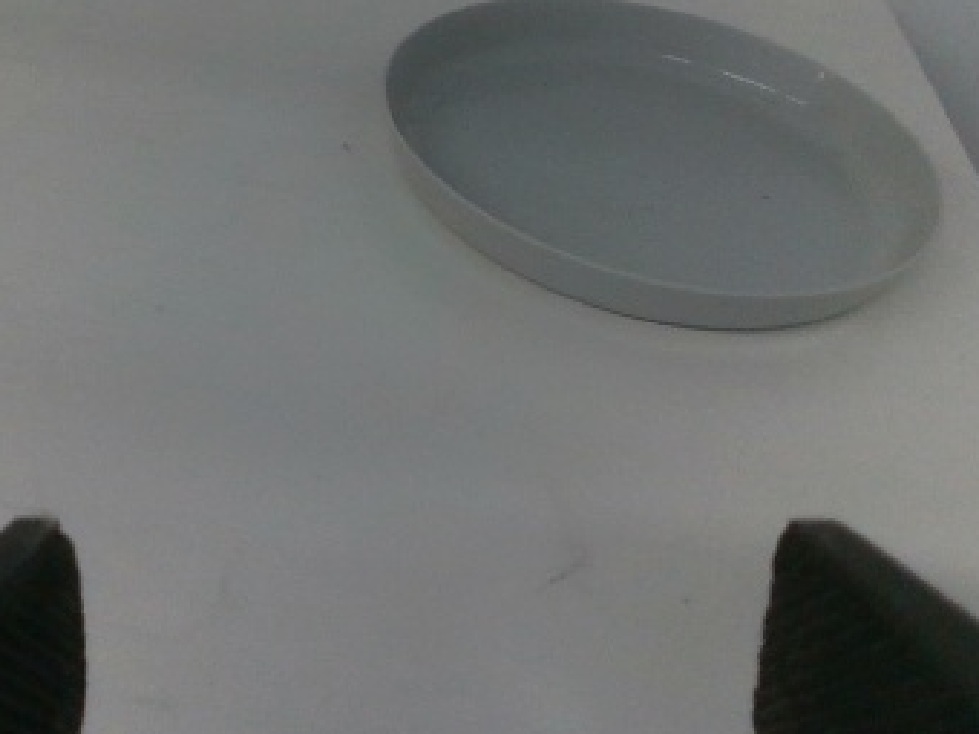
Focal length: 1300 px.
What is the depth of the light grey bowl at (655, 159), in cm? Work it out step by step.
Real span ≈ 17.9 cm
Edges: (390, 97), (929, 232)
Span in pixels = √((929 − 390)² + (232 − 97)²) = 556 px
Depth = focal length × real span / span in pixels = 1300 × 17.9 / 556 = 41.9 cm
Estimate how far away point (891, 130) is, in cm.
45.8
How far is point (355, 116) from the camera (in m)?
0.449
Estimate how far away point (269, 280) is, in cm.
36.7
